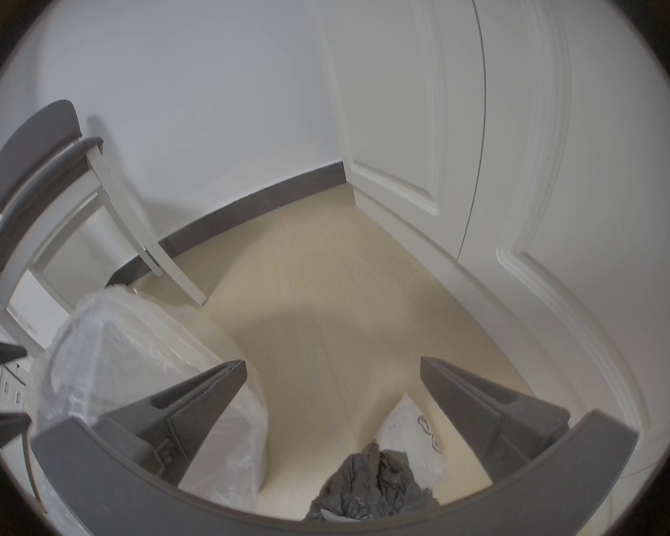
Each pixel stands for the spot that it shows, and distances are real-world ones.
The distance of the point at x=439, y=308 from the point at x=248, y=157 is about 27 inches.
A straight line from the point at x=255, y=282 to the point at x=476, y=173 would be 18 inches long.
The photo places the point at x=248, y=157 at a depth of 22 inches.
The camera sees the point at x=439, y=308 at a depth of 12 inches.
